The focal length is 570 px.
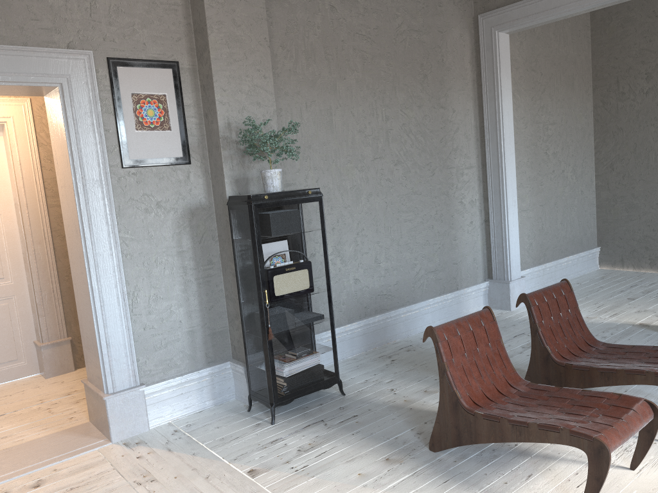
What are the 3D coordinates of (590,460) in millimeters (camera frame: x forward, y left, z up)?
(2382, -993, -897)

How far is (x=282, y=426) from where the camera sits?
359 cm

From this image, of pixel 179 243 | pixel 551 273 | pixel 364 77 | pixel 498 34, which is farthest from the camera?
pixel 551 273

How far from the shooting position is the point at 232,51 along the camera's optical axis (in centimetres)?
380

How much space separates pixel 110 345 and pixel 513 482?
2483 mm

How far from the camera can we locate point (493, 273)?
5.94 meters

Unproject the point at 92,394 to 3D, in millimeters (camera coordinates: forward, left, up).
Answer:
(3744, 1720, -974)

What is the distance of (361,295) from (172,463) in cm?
215

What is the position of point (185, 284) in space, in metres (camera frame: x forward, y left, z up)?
(3.87, 1.14, -0.26)

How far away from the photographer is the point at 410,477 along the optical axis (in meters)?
2.87

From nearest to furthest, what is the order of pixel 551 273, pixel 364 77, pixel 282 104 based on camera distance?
pixel 282 104, pixel 364 77, pixel 551 273

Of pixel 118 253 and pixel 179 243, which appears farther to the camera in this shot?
pixel 179 243

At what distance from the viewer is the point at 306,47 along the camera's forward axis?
442 centimetres

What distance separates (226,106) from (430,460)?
2537 millimetres

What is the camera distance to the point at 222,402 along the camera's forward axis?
13.3ft

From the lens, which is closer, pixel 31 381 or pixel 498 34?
pixel 31 381

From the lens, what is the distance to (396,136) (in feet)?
16.7

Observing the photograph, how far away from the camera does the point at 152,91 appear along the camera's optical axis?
3.66 metres

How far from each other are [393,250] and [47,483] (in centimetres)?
312

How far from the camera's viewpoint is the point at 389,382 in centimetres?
416

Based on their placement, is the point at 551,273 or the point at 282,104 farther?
the point at 551,273

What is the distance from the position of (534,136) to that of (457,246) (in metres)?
1.80

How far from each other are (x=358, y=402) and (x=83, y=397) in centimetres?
222
